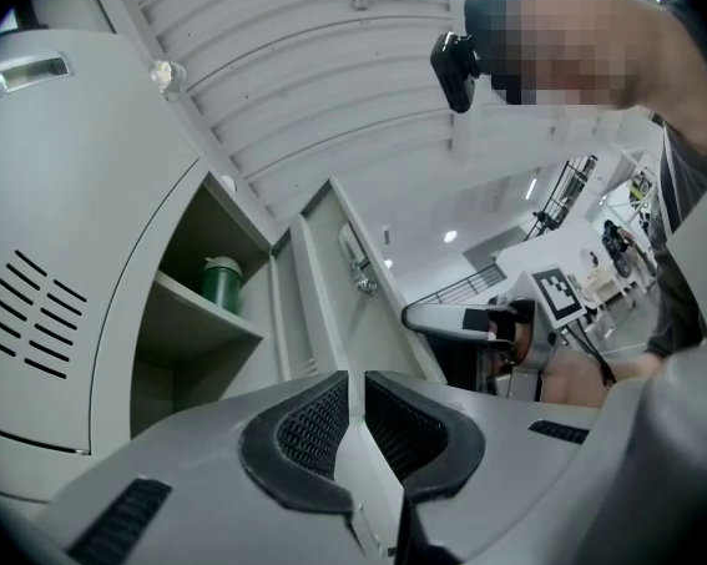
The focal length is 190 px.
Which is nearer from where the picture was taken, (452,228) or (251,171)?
(251,171)

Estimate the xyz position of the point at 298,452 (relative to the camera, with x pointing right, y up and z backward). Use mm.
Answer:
(-23, -72, -63)

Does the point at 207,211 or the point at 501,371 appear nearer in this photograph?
the point at 501,371

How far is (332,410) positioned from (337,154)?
1565 millimetres

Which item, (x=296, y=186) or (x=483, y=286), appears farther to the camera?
(x=483, y=286)

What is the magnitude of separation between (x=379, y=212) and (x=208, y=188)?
1.684 meters

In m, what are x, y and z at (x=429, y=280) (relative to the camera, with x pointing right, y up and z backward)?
(2.628, 0.083, -6.271)

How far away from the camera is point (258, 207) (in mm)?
1314

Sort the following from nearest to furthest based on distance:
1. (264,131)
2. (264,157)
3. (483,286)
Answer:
(264,131), (264,157), (483,286)

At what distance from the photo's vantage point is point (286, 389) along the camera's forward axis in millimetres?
82

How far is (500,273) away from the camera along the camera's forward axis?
18.550 feet

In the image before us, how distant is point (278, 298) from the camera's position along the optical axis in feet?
1.302

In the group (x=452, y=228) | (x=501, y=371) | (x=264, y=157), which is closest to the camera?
(x=501, y=371)

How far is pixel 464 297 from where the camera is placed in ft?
19.427

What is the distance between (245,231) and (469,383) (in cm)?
50.4

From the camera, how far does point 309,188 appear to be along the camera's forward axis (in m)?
1.424

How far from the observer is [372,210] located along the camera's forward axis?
176.1cm

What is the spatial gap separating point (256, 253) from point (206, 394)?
366 millimetres

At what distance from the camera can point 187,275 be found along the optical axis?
371mm

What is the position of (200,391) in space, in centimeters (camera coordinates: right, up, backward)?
(-35.7, -25.5, -33.4)

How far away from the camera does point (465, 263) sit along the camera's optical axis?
240.48 inches

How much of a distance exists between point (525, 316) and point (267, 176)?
158.4 cm

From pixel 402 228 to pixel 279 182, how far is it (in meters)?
3.804
